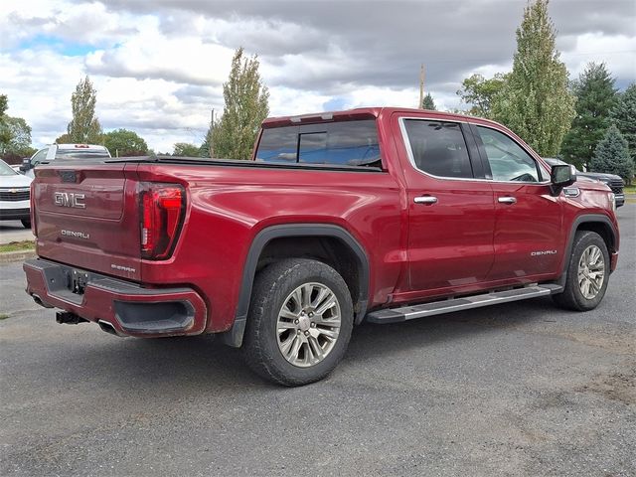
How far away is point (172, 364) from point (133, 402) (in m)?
0.77

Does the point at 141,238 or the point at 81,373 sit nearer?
the point at 141,238

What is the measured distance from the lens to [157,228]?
358 centimetres

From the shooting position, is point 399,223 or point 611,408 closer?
point 611,408

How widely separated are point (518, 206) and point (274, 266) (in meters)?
2.49

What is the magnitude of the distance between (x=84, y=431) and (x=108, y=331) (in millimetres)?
601

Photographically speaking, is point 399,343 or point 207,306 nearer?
point 207,306

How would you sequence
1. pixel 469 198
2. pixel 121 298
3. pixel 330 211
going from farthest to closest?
pixel 469 198, pixel 330 211, pixel 121 298

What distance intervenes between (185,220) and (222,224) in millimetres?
233

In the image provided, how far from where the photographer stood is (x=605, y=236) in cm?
678

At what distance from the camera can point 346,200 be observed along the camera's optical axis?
4371 millimetres

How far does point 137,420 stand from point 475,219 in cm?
298

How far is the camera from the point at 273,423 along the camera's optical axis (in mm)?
3629

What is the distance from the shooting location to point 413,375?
448 cm

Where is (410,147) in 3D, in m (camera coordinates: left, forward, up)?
(-0.71, 4.95, 0.69)

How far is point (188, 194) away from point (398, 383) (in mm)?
1875

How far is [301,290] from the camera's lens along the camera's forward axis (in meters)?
4.18

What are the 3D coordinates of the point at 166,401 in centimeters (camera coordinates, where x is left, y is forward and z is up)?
(92, 397, -100)

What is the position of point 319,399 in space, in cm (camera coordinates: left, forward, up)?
(-1, 400, -99)

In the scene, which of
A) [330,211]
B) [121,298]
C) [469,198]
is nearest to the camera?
[121,298]

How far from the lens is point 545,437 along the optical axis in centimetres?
344

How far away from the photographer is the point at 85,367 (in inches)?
183

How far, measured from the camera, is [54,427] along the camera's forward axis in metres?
3.56
